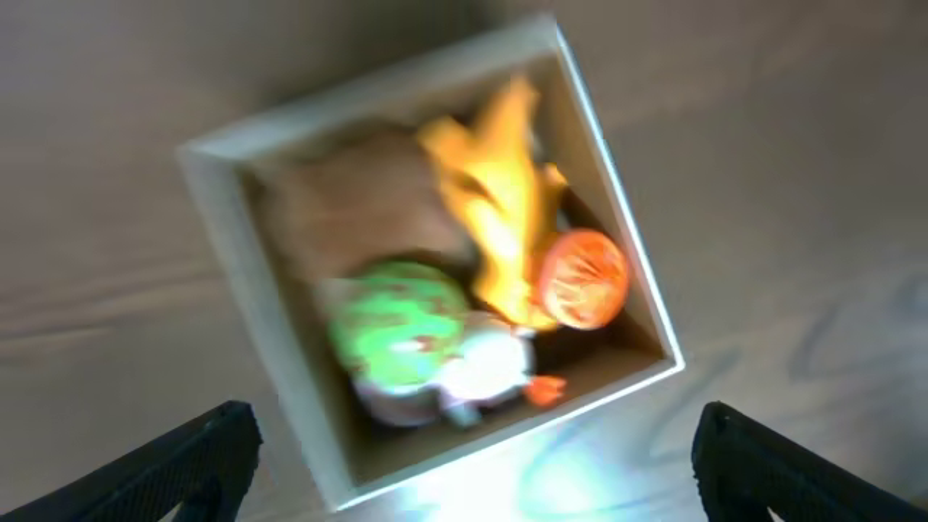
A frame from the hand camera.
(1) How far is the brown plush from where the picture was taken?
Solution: 9.7 inches
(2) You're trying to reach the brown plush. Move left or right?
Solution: left
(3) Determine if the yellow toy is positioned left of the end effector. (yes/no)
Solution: no
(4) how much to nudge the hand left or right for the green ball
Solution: left by 1.3 inches
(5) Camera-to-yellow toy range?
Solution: 10.5 inches
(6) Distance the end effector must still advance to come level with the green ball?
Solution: 4.8 inches
